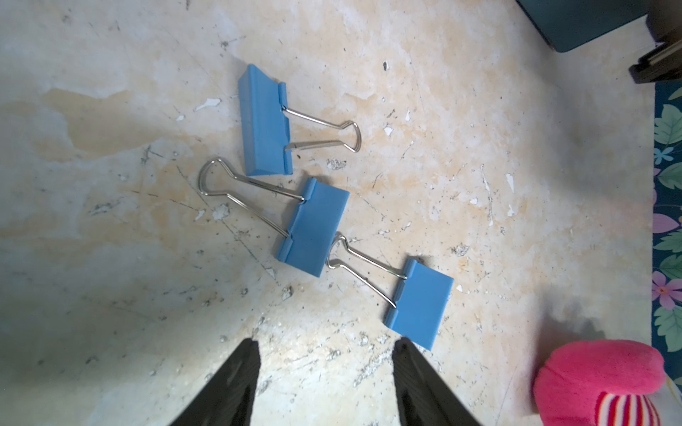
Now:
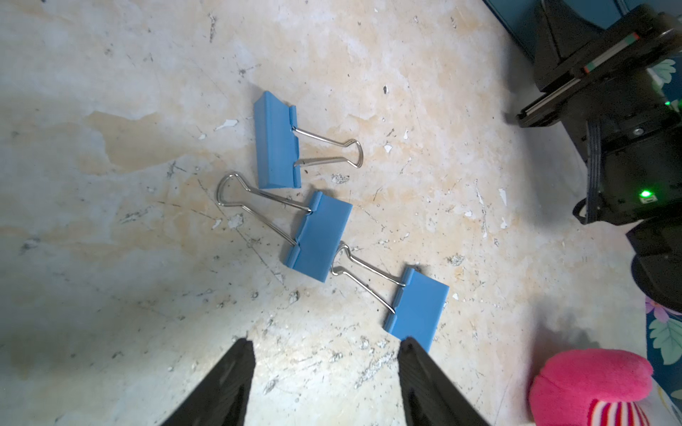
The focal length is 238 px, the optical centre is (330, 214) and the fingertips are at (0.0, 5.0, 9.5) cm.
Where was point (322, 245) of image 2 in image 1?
[317, 237]
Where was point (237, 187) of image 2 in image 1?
[221, 175]
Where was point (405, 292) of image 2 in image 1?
[406, 285]
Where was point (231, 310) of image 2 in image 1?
[218, 309]
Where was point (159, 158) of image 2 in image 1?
[131, 143]
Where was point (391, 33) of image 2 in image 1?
[392, 3]
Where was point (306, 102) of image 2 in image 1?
[298, 79]
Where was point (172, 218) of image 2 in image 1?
[148, 209]
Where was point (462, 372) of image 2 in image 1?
[466, 366]
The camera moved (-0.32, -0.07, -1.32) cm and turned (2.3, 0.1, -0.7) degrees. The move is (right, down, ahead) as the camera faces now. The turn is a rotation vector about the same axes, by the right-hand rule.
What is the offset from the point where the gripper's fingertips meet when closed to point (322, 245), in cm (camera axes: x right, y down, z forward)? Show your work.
Match in image 1: (317, 237)
Lens distortion: small
Corrected for the turn = (317, 237) rotated by (-2.3, -0.1, 0.7) degrees = (316, 247)
Disparity in x = 316 − 322 = -6 px, too small to triangulate
Depth by eye ≈ 15.2 cm
Right of the camera = (x − centre x) × depth / focal length = (322 − 330) × 15.2 / 238 = -0.5 cm
Down from the camera = (y − centre y) × depth / focal length = (245 − 214) × 15.2 / 238 = 2.0 cm
From the fingertips = (right, down, depth) − fingertips = (-0.5, 2.0, 15.2) − (0.0, 5.0, 9.5) = (-0.5, -3.0, 5.7) cm
Would the fingertips close on that exact spot? no
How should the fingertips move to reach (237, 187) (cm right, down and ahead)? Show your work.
Match in image 1: (221, 175)
Lens distortion: small
Corrected for the turn = (221, 175) rotated by (-2.3, -0.1, 0.7) degrees = (222, 183)
Disparity in x = 222 − 237 = -15 px
Pixels from centre = 222 − 330 = -108 px
Depth = (focal length × move right − pixels from centre × move ahead) / disparity = (238 × (-0.32) − (-108) × (-1.32)) / (-15) = (-76.16 − 142.56) / (-15) = -218.72 / (-15) = 14.6 cm
Right of the camera ≈ -5.7 cm
Down from the camera ≈ -1.5 cm
From the fingertips = (right, down, depth) − fingertips = (-5.7, -1.5, 14.6) − (0.0, 5.0, 9.5) = (-5.7, -6.5, 5.1) cm
Would the fingertips close on that exact spot? no
